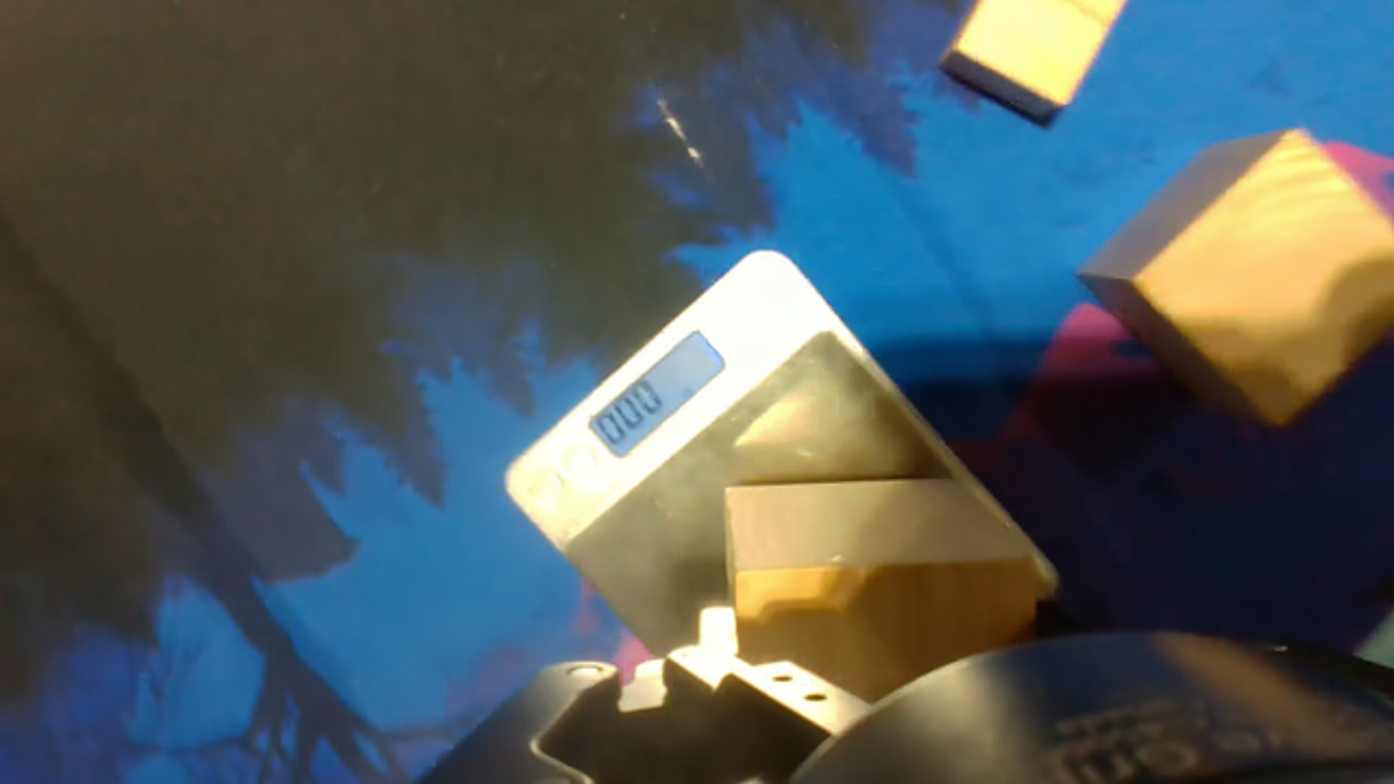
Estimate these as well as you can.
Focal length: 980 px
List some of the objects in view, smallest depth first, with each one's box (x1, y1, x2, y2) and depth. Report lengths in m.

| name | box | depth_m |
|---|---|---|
| wooden block | [1080, 131, 1394, 425] | 0.224 |
| wooden block | [941, 0, 1126, 122] | 0.241 |
| digital kitchen scale | [508, 253, 1024, 651] | 0.275 |

